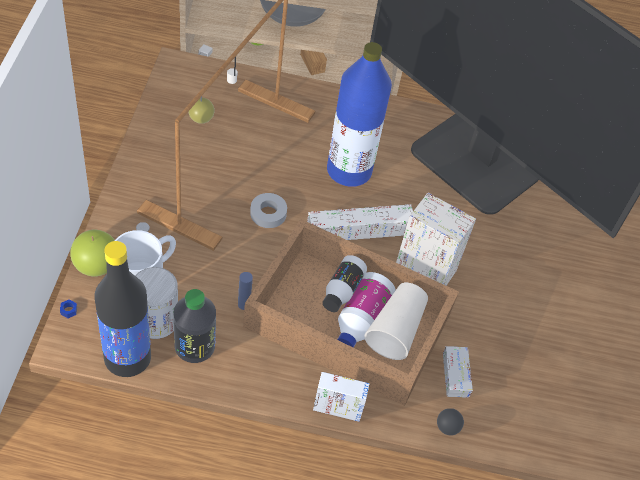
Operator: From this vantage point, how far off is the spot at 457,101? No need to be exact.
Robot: 1.9 meters.
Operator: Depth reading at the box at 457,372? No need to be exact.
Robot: 1.6 meters.
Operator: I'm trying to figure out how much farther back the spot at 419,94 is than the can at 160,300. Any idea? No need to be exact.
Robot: 1.3 meters.
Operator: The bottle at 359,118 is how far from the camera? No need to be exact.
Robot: 1.7 meters.
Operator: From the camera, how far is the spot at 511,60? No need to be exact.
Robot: 1.7 meters.
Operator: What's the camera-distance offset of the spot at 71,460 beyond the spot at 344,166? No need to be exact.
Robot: 0.3 meters.
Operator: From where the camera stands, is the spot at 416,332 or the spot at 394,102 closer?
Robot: The spot at 416,332.
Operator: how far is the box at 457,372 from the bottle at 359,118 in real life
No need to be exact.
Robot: 0.5 meters.
